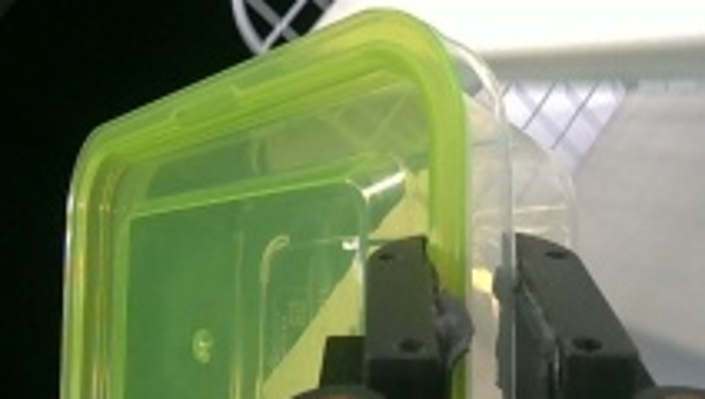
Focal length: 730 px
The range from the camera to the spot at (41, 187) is 44 in.
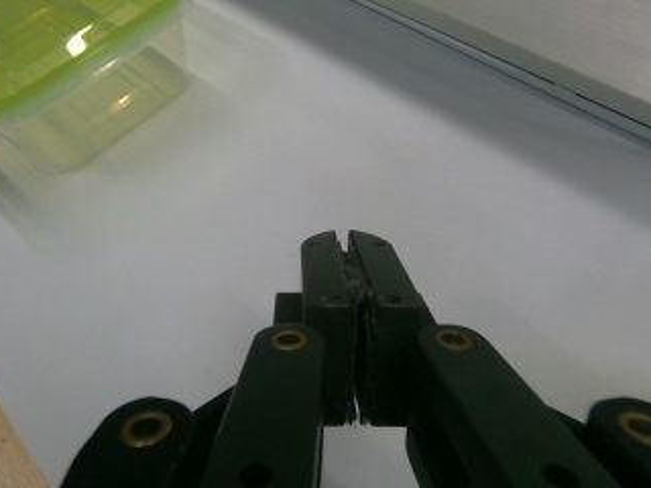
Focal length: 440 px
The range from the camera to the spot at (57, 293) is 7 in.
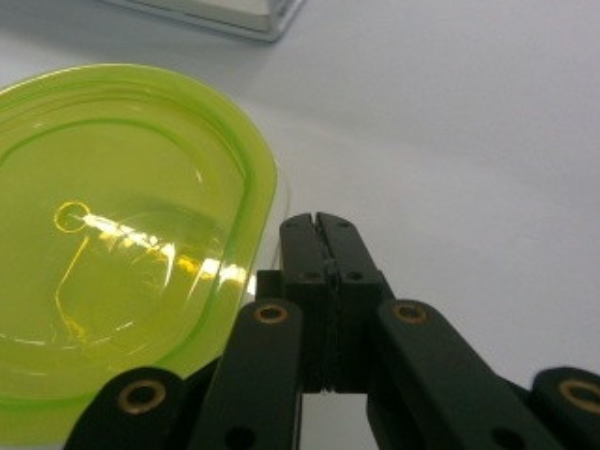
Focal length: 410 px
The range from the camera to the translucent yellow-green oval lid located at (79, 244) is 6 in.
